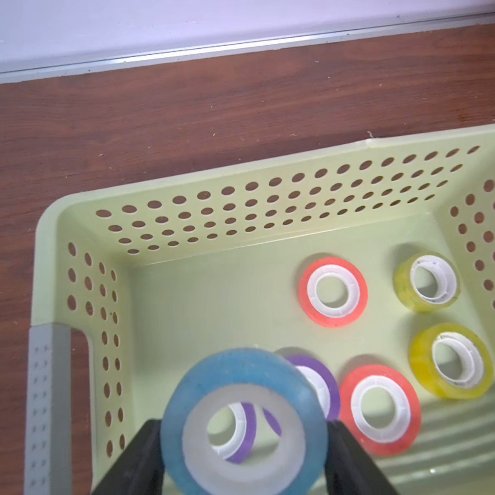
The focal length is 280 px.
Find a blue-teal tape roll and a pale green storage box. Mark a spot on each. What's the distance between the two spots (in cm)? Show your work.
Blue-teal tape roll: pixel (291, 473), depth ≈ 8.0 cm
Pale green storage box: pixel (170, 263), depth ≈ 22.3 cm
Gap in the image plane ≈ 9.3 cm
Depth gap = 22.3 - 8.0 = 14.3 cm
Total distance = √(gap in the image plane² + depth gap²) = √(9.3² + 14.3²) = 17.1 cm
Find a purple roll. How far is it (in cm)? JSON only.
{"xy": [321, 377], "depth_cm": 19.8}
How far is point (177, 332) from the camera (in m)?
0.205
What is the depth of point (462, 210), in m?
0.221
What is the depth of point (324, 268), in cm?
22.2
